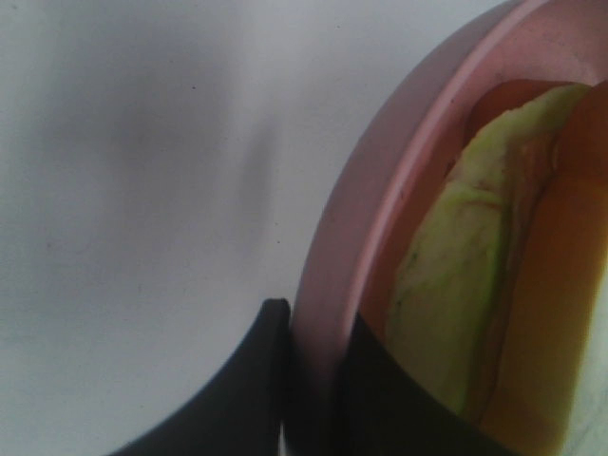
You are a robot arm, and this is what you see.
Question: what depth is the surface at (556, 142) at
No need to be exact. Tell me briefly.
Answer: Close to 12 centimeters.

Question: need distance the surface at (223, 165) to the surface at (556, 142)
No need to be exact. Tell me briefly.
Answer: approx 16 centimeters

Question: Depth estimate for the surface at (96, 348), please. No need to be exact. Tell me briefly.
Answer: Depth: 21 centimeters.

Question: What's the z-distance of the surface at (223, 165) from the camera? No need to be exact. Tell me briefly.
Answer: 24 centimeters.

